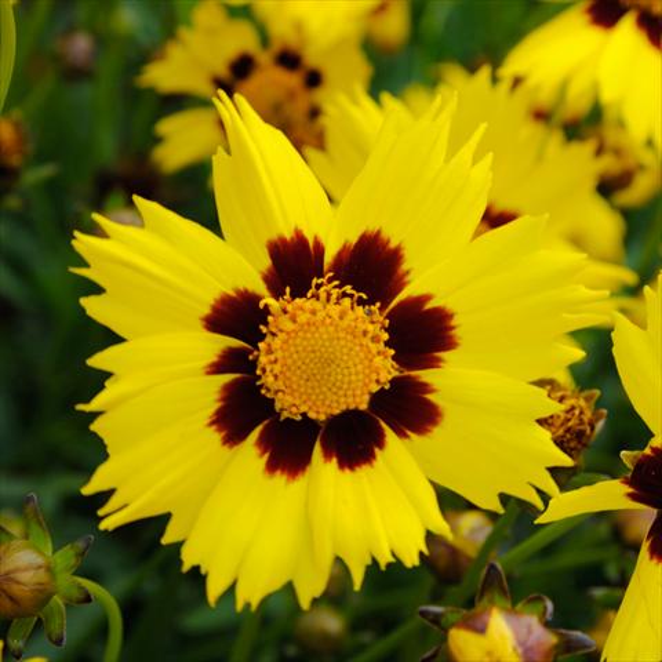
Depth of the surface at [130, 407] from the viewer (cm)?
19.7
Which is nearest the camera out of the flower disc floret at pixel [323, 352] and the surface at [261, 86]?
flower disc floret at pixel [323, 352]
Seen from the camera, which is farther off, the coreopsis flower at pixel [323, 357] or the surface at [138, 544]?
surface at [138, 544]
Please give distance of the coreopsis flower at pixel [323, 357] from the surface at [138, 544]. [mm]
91
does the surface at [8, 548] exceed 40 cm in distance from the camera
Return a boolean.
false
